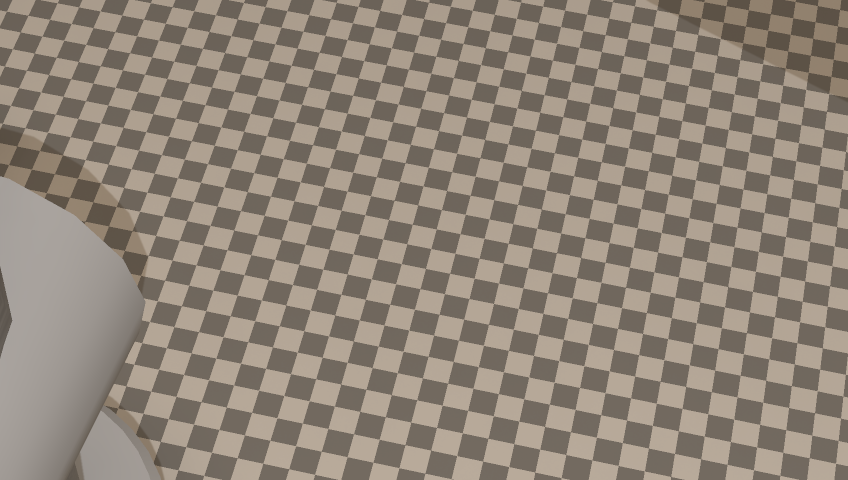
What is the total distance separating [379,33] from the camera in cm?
88.2

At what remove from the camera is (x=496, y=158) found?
33.09 inches

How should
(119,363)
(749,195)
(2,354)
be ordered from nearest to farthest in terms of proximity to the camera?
1. (2,354)
2. (119,363)
3. (749,195)

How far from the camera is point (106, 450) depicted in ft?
2.335

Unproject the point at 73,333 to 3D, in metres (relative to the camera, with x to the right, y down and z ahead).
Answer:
(-0.112, 0.030, 0.592)

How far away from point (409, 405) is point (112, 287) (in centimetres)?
19.2

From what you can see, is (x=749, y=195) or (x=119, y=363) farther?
(x=749, y=195)

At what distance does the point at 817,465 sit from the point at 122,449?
0.920 ft

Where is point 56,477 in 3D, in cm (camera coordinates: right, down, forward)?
(-11.8, 7.6, 59.1)

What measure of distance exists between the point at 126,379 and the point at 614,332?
0.207 meters

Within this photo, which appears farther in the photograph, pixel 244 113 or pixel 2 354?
pixel 244 113

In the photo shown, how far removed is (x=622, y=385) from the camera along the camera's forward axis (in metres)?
0.774

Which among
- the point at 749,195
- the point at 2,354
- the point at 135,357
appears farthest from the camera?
the point at 749,195

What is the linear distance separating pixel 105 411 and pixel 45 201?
0.487 ft

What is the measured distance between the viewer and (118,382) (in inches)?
30.28

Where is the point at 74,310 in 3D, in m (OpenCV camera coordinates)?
(-0.112, 0.023, 0.594)

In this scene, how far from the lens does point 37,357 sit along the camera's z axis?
1.904 feet

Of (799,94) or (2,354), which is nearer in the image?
(2,354)

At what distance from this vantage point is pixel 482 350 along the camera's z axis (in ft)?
2.566

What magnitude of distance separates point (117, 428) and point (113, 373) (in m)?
0.098

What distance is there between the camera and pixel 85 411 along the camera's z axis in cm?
60.3

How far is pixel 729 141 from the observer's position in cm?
84.9

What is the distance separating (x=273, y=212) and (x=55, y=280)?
237 millimetres
